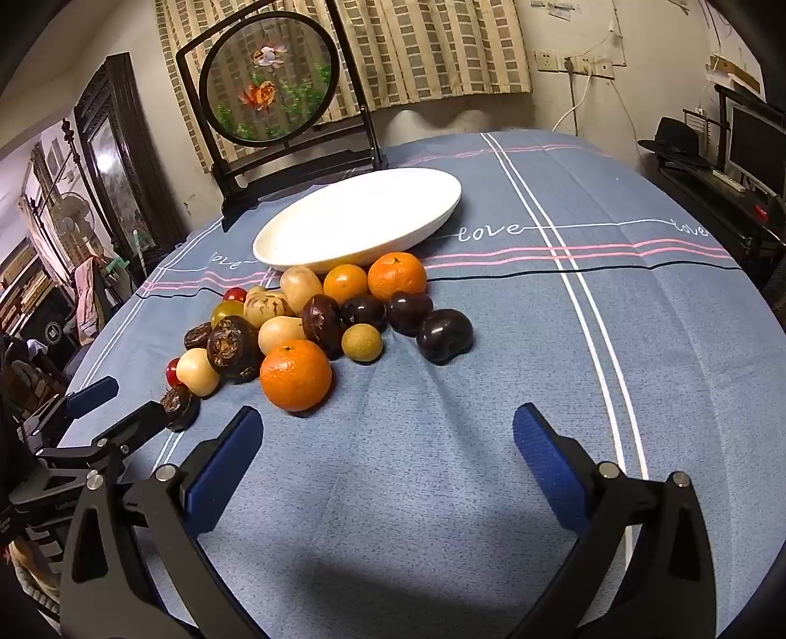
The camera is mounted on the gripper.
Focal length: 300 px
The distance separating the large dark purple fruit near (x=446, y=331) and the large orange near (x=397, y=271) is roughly 6.5 centimeters.
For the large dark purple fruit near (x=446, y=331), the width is 3.5 centimeters.
